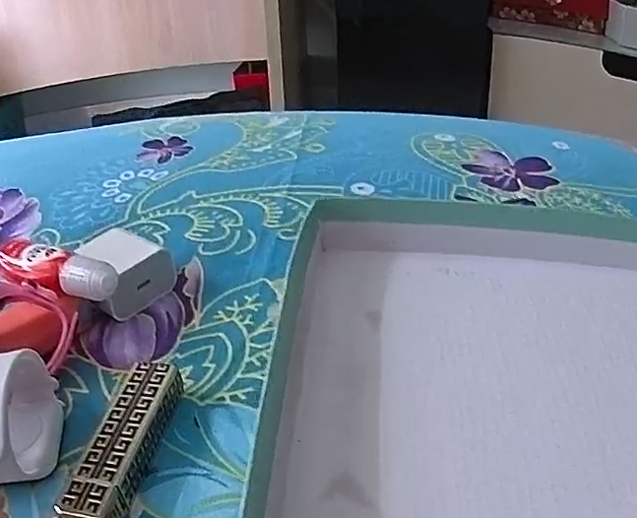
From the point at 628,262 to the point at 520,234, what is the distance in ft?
0.216

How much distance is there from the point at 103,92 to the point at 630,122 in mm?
1418

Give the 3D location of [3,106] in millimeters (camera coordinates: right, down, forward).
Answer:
(-920, -520, 1627)

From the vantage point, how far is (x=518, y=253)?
0.315 meters

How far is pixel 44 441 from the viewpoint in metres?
0.208

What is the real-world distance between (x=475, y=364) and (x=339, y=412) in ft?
0.207

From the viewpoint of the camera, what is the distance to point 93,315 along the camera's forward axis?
29.5cm

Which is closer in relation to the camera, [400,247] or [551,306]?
[551,306]

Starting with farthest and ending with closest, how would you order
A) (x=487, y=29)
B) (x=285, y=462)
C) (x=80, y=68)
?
1. (x=80, y=68)
2. (x=487, y=29)
3. (x=285, y=462)

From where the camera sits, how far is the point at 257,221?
1.167ft

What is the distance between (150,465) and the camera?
209mm

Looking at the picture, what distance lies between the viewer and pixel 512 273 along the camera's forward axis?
0.996ft

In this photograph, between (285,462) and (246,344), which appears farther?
(246,344)

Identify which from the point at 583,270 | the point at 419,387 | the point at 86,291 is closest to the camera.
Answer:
the point at 419,387

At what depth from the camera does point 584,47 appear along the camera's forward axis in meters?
1.232

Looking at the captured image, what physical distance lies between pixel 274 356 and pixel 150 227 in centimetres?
17.5

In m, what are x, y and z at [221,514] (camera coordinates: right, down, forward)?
(-0.033, 0.085, 0.188)

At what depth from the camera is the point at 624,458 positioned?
20.0 cm

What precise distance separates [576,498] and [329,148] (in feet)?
0.988

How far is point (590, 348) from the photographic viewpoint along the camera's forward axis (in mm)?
254

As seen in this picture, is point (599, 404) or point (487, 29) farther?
point (487, 29)

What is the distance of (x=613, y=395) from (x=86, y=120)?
1804 mm

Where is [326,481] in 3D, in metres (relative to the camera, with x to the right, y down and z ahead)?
(0.003, 0.076, 0.199)
